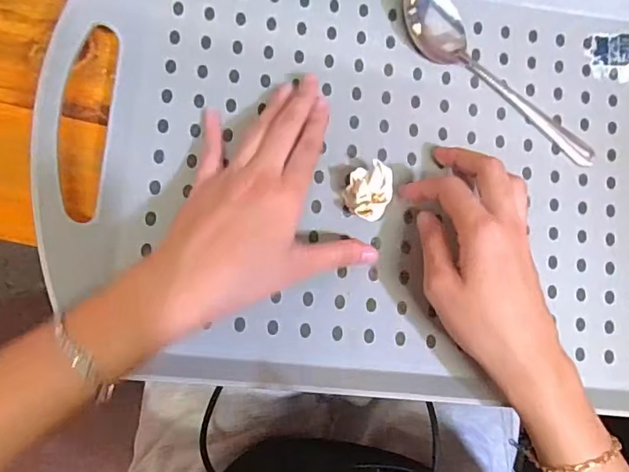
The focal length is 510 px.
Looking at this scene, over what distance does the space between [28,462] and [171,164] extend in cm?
96.8

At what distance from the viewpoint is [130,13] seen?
35.8 centimetres

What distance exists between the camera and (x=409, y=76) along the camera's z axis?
0.38 m

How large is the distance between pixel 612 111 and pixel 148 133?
32.8 centimetres

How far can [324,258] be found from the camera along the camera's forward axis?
1.012 ft

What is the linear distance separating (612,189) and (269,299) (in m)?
0.26

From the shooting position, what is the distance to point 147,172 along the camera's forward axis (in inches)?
13.50

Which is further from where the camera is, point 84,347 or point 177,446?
point 177,446

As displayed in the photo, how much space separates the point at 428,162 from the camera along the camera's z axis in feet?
1.19

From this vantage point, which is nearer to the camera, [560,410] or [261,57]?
[560,410]

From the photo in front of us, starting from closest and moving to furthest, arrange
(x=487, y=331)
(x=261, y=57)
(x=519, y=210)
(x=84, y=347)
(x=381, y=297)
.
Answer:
(x=84, y=347)
(x=487, y=331)
(x=519, y=210)
(x=381, y=297)
(x=261, y=57)

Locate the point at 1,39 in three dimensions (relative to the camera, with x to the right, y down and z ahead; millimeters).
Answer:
(-202, -124, 365)

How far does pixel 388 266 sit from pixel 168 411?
0.27 m

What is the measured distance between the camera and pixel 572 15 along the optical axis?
15.42 inches

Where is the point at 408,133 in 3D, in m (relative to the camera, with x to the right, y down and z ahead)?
(0.067, -0.069, 0.367)

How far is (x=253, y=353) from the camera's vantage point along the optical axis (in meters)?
0.32

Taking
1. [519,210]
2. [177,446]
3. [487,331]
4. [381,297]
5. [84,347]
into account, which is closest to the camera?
[84,347]

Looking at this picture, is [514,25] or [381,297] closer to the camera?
[381,297]

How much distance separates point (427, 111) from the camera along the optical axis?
0.37m

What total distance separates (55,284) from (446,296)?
0.732 ft

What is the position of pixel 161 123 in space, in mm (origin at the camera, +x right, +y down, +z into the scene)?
(-98, -71, 353)

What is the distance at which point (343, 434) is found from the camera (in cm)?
53.7

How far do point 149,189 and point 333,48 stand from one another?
16.0cm
